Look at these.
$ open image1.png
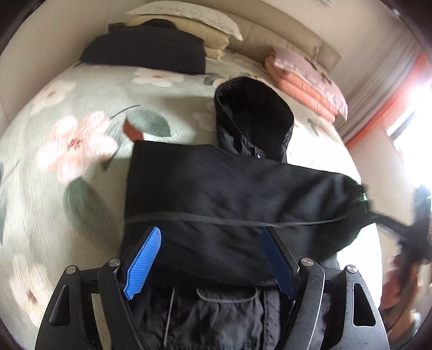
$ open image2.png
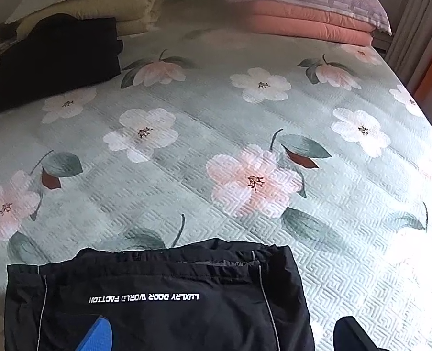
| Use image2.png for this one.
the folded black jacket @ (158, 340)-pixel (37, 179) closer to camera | folded black jacket @ (158, 340) |
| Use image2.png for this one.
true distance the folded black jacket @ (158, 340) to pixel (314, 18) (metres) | 1.361 |
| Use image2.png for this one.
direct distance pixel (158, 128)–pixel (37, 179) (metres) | 0.354 |
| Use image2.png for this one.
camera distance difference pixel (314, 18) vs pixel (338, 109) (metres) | 0.252 |
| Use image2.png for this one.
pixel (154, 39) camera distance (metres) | 1.144 |
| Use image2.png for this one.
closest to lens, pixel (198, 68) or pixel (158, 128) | pixel (158, 128) |
